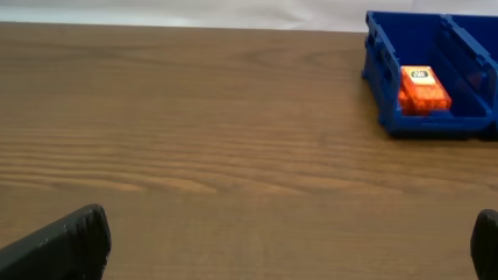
The picture puts the tray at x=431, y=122 at a depth of 36.2 cm.
The side-to-side move that centers the gripper on the orange candy is 12.7 cm right.
Looking through the camera, the orange candy is about 38.4 cm away.
Aligning the TCP with the tray requires a shift to the right.
